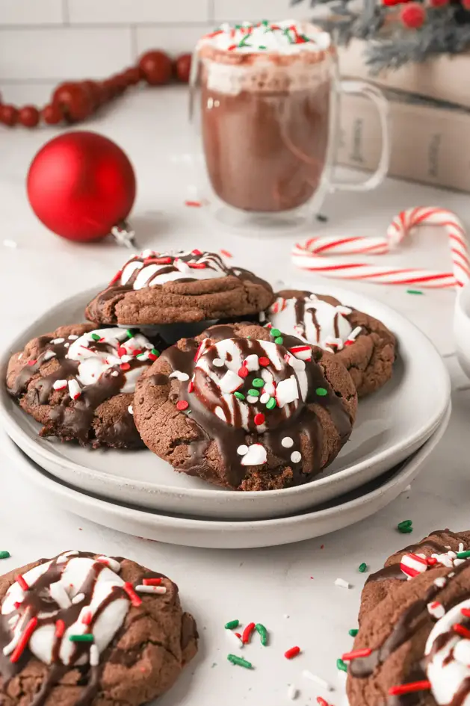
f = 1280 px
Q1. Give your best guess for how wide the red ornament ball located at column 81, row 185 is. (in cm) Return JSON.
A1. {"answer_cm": 6.1}

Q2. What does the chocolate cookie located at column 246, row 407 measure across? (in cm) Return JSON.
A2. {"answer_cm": 8.9}

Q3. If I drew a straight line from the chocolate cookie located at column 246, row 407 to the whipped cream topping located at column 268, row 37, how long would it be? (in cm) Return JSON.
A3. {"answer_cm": 27.2}

